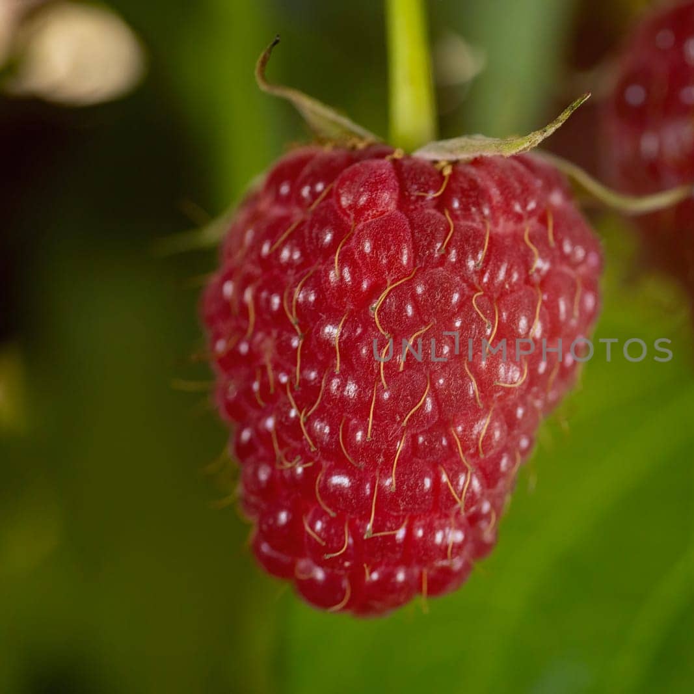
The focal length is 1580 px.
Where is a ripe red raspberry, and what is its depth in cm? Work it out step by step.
Location: (393, 421)
Edge pixels: (322, 608), (443, 171)
Span in the image = sqrt((443 - 322)**2 + (608 - 171)**2) = 453 px
Real span ~ 2.3 cm
Depth = focal length * real span / span in the image = 1580 * 2.3 / 453 = 8.0 cm
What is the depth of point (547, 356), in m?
0.082
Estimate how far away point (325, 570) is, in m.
0.081
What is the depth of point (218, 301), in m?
0.085
